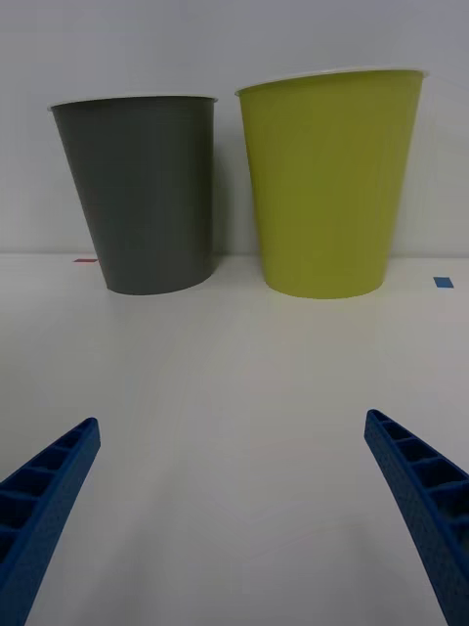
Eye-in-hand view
Q1. Okay, the spot at pixel (257, 465) versus the spot at pixel (317, 379): which one's closer to the camera?
A1. spot at pixel (257, 465)

Q2. In terms of depth, which comes first from the camera: the spot at pixel (450, 398) or the spot at pixel (240, 580)?
A2. spot at pixel (240, 580)

Q3. how much behind the spot at pixel (401, 310) is the spot at pixel (235, 241)
[mm]
A3. 225

